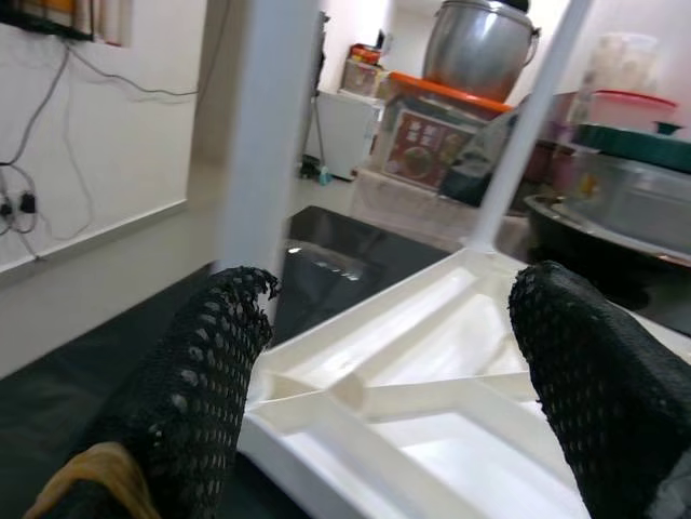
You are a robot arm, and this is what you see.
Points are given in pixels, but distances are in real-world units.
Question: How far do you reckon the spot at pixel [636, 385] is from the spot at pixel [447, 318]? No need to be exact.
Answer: I'd say 44 cm.

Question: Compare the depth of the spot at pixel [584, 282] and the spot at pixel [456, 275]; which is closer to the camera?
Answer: The spot at pixel [584, 282] is the nearer one.

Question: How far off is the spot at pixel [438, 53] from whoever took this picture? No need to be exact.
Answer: 125 cm, roughly.

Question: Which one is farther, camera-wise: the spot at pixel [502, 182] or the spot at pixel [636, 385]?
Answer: That's the spot at pixel [502, 182].

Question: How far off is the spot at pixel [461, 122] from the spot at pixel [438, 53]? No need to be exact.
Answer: About 23 cm, straight-line.

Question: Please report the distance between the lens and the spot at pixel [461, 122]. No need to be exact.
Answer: Roughly 120 cm.

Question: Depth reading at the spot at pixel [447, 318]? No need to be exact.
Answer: Roughly 49 cm from the viewpoint.

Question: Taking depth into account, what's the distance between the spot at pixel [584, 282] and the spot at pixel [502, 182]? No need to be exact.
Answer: Somewhere around 58 cm.

